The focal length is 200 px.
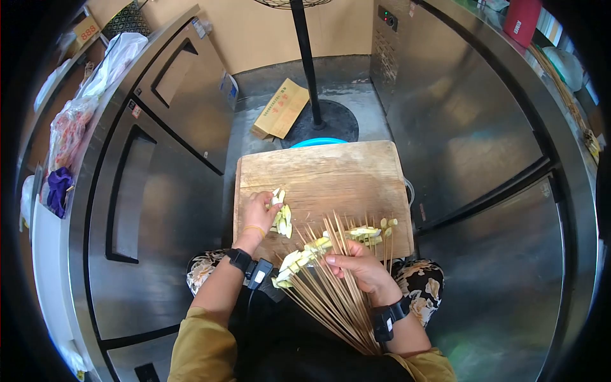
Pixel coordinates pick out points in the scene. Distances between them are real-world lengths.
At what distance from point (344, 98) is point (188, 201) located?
1.052 m

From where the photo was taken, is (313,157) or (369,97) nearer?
(313,157)

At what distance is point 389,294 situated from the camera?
296 millimetres

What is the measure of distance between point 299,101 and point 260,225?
0.797 m

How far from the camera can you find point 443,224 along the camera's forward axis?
57.3 cm

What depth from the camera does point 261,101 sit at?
46.08 inches

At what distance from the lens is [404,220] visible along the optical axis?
496mm

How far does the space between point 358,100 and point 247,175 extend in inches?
36.16

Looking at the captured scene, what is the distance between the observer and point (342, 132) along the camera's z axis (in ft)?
3.349

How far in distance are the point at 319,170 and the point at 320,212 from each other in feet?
0.399

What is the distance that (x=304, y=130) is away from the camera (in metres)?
1.002

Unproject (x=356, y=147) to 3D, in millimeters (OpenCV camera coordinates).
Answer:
(129, -144, 561)

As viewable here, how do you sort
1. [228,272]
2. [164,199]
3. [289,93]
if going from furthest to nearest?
[289,93]
[164,199]
[228,272]

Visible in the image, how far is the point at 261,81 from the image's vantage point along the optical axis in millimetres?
1063

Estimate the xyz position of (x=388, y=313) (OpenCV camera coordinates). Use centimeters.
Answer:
(12.7, 19.9, 27.0)

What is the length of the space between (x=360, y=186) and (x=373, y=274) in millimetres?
278

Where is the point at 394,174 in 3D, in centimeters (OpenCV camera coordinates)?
(23.2, -6.1, 52.4)

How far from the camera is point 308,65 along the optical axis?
1.989 feet

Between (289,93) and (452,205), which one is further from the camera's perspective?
(289,93)

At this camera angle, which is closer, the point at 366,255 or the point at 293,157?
the point at 366,255

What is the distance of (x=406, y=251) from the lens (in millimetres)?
460

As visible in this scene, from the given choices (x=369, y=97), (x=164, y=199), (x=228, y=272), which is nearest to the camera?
(x=228, y=272)

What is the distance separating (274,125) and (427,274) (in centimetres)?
89.1
